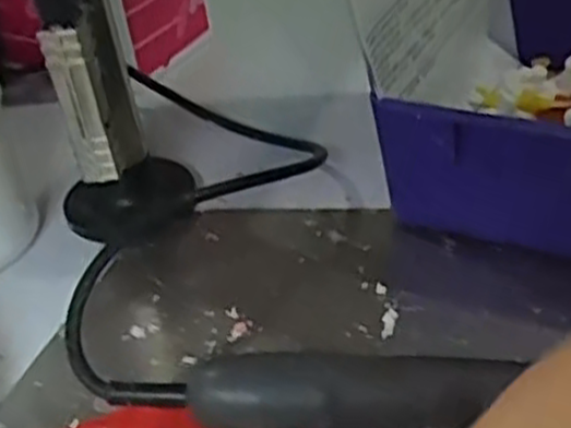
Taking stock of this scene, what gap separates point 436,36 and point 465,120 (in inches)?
3.37

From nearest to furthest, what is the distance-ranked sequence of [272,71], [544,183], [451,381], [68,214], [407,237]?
[451,381] → [544,183] → [407,237] → [68,214] → [272,71]

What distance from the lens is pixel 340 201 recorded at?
0.395m

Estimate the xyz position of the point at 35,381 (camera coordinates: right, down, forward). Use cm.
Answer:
(-9.2, 6.2, 31.9)

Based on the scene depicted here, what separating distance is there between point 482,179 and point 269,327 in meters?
0.098

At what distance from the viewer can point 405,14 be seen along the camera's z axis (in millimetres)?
360

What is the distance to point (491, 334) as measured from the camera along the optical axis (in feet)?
1.009

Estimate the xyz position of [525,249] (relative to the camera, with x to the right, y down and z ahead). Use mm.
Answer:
(96, 14, 340)

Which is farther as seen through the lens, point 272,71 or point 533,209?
point 272,71

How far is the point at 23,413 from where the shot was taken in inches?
12.10

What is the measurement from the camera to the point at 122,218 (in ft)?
1.282

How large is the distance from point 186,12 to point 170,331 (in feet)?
0.824

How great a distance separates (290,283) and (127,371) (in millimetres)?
73

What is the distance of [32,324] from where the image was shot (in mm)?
343

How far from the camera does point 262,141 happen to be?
0.443 m

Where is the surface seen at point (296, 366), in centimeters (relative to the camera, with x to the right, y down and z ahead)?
(0.4, 4.9, 27.6)

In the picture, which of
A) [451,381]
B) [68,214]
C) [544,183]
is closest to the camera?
[451,381]

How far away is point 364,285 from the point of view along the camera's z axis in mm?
341

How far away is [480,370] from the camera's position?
0.888 ft

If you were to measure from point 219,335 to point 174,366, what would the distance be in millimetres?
22

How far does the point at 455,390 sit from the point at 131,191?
0.194m

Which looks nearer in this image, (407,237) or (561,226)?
(561,226)

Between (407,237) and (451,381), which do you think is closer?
(451,381)
